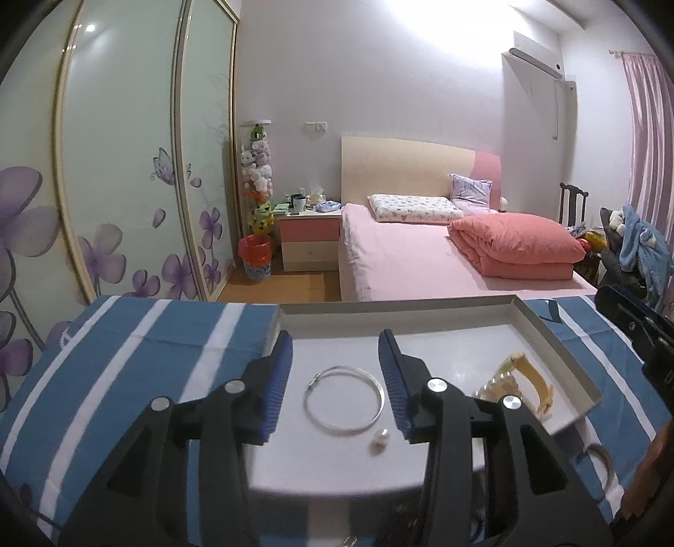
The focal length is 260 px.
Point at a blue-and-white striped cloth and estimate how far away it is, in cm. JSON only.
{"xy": [129, 352], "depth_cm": 23.7}
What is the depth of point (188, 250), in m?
1.311
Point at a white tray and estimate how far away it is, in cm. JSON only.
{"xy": [462, 338], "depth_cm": 27.9}
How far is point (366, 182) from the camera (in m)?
1.947
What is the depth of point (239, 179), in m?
1.916
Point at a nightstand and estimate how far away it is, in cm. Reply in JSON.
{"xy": [310, 234], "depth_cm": 183.5}
